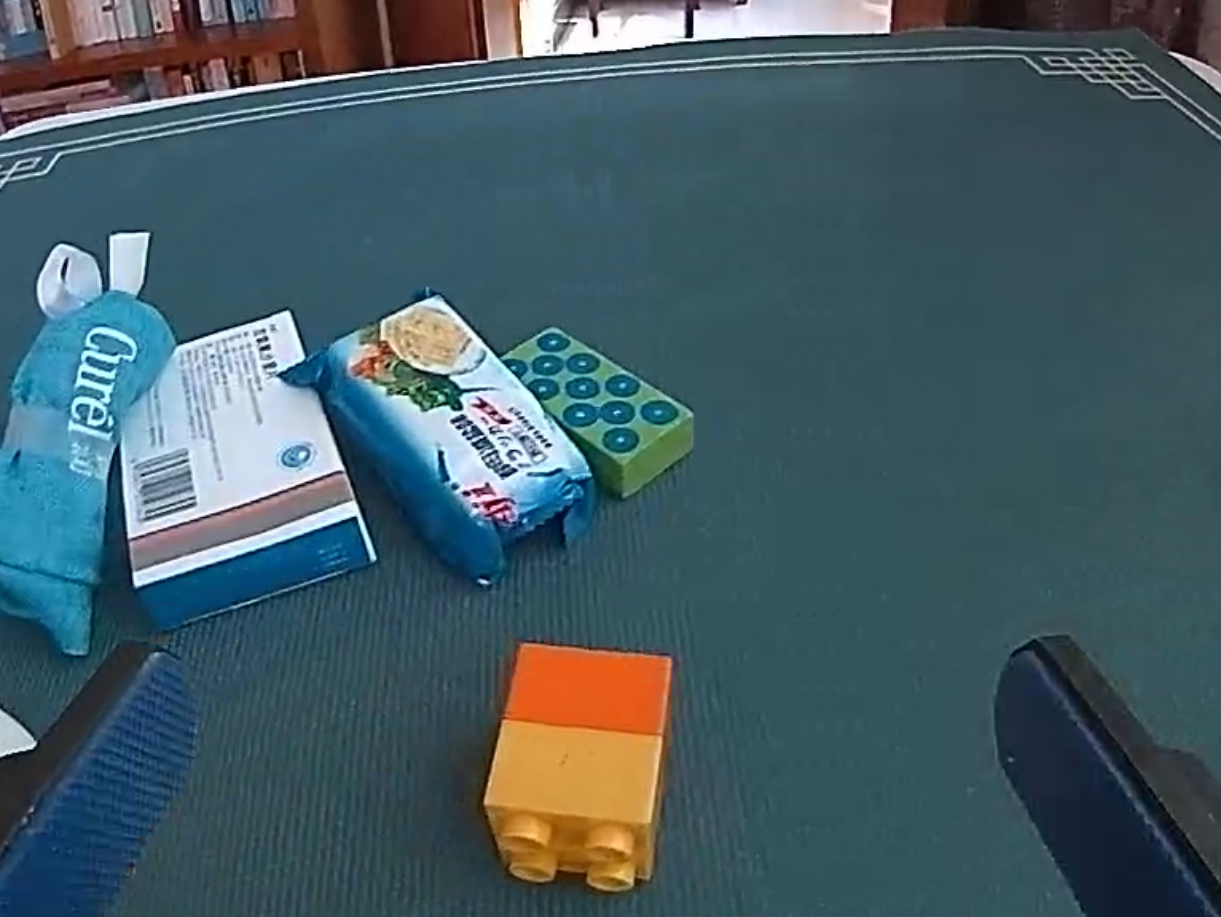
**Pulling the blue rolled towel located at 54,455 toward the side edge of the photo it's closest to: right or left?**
Left.

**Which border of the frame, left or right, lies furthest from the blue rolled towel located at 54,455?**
Right.

